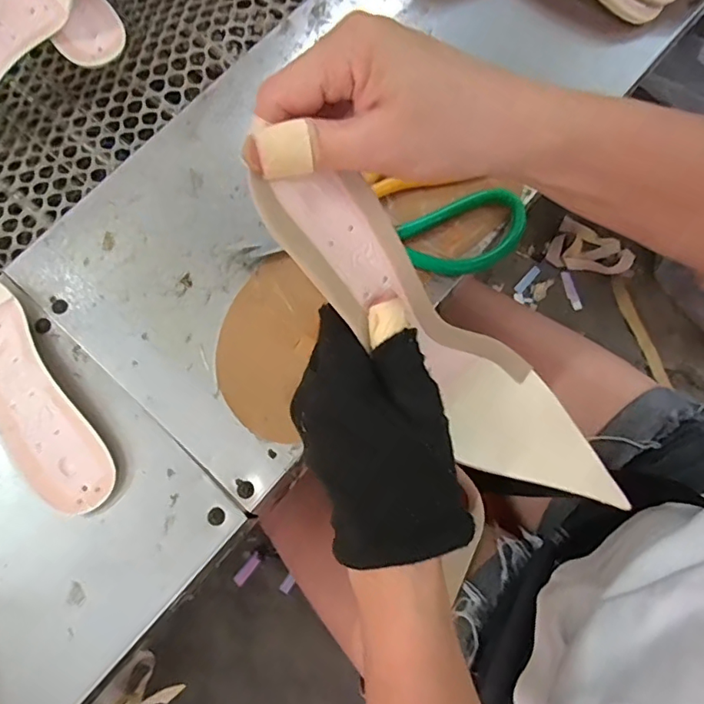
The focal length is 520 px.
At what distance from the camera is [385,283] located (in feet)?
0.789

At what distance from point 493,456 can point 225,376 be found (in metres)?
0.174

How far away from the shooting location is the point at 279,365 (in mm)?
331

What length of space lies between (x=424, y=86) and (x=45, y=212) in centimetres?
30.9

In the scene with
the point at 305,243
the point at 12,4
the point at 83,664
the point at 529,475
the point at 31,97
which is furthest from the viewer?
the point at 31,97

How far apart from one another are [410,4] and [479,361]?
11.83 inches

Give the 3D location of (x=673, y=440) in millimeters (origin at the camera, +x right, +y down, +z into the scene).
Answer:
(258, 70, 415)

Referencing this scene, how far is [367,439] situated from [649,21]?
0.388 m

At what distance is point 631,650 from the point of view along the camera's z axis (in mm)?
246

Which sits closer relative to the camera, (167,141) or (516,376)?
(516,376)

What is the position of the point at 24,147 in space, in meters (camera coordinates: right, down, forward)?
(-0.247, -0.153, 0.390)

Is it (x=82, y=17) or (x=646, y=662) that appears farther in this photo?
(x=82, y=17)

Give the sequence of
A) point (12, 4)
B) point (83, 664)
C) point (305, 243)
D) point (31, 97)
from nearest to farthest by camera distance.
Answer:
point (305, 243)
point (83, 664)
point (12, 4)
point (31, 97)

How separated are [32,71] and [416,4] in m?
0.312

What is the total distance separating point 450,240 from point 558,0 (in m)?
0.224

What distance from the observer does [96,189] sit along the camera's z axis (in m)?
0.365

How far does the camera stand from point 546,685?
323 millimetres

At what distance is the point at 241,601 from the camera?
3.166ft

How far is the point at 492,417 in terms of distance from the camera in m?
0.265

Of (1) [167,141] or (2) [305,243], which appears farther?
(1) [167,141]

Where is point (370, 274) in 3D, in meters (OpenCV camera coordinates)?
(0.009, -0.035, 0.237)

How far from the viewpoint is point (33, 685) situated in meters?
0.291

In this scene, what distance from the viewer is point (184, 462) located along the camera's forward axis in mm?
323
